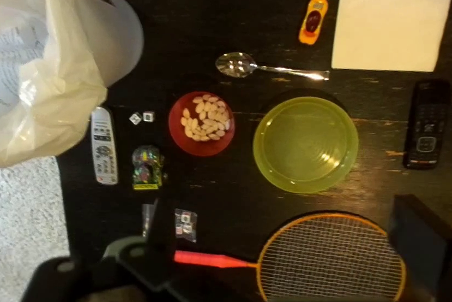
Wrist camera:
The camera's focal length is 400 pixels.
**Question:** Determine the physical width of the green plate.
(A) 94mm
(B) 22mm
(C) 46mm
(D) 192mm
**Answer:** D

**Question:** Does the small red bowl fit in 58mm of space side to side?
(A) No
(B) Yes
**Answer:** A

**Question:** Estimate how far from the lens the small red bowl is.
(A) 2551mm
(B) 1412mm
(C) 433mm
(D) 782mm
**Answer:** D

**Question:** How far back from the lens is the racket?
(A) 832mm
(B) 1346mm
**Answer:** A

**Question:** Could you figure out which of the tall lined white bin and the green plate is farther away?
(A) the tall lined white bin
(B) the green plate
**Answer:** B

